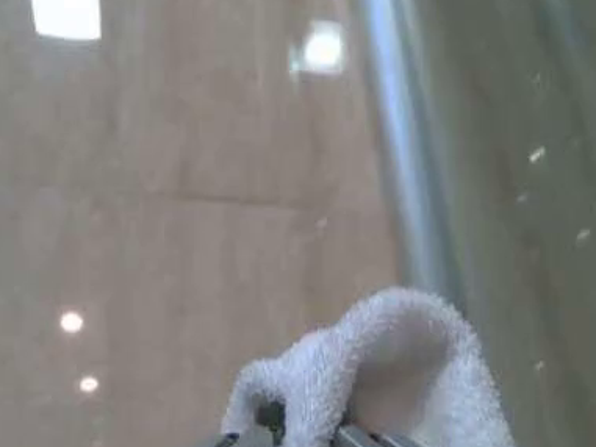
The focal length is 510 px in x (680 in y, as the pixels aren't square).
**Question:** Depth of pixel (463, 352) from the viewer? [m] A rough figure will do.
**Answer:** 0.19

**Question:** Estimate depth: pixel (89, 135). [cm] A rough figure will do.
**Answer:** 49

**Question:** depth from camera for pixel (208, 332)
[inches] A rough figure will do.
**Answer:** 18

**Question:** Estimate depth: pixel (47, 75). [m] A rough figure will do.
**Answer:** 0.50

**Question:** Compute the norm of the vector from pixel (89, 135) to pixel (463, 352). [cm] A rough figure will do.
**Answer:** 41

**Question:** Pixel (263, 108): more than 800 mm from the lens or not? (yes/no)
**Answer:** no

